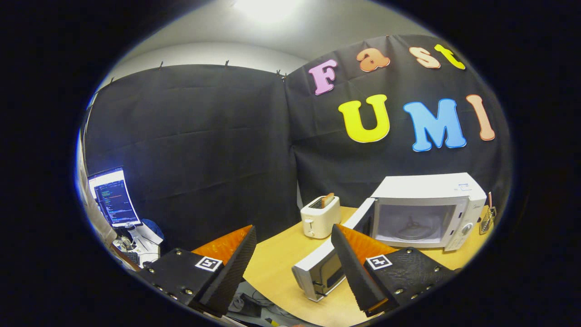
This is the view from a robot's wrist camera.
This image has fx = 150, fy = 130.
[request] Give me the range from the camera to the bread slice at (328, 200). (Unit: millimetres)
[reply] 625 mm
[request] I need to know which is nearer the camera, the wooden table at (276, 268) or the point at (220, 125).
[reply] the wooden table at (276, 268)
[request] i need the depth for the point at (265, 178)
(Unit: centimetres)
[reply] 100.0 cm
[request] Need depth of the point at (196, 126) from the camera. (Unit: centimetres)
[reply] 72.8 cm
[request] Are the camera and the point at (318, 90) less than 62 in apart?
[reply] yes
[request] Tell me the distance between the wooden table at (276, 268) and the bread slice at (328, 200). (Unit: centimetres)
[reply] 38.8 cm
